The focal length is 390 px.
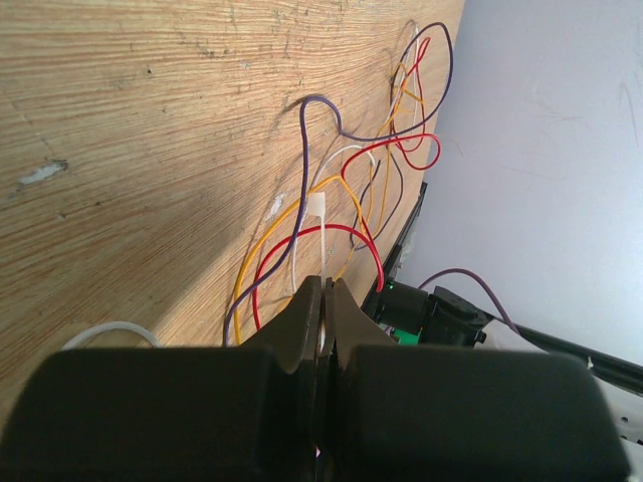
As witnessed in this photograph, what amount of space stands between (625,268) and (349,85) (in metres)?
0.723

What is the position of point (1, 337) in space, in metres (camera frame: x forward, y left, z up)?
(0.077, 0.063, -0.019)

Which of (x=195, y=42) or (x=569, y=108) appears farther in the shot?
(x=569, y=108)

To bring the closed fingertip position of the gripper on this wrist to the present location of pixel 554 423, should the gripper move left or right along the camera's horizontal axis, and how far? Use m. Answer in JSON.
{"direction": "right", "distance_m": 0.024}

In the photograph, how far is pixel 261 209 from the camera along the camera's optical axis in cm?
16.5

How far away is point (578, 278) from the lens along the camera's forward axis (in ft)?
2.420

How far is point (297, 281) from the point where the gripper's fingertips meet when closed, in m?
0.086

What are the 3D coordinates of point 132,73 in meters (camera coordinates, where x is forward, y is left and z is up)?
(0.087, 0.042, 0.038)

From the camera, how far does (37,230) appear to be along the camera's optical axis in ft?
0.254

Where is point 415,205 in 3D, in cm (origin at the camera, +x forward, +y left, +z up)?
(72.1, -17.1, 6.7)

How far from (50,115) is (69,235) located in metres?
0.025

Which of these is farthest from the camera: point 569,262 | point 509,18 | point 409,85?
point 569,262

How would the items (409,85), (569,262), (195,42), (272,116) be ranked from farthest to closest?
1. (569,262)
2. (409,85)
3. (272,116)
4. (195,42)

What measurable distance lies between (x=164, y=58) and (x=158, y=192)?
33 millimetres

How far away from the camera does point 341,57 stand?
195 millimetres

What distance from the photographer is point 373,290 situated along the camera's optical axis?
0.516 meters

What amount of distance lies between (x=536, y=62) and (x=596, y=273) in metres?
0.397

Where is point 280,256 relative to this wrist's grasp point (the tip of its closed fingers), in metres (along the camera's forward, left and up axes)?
(0.047, 0.014, 0.011)

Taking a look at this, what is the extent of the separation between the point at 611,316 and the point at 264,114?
2.801 feet

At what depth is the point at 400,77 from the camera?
0.318m

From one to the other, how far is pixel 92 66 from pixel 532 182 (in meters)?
0.744

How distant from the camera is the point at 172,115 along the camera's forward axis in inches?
4.02

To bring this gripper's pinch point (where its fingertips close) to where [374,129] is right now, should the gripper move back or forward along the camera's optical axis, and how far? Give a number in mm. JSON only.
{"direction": "forward", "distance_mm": 145}

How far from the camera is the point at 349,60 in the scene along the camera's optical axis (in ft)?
0.676

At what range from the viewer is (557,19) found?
0.565 m

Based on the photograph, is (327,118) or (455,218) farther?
(455,218)

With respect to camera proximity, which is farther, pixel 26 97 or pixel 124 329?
pixel 124 329
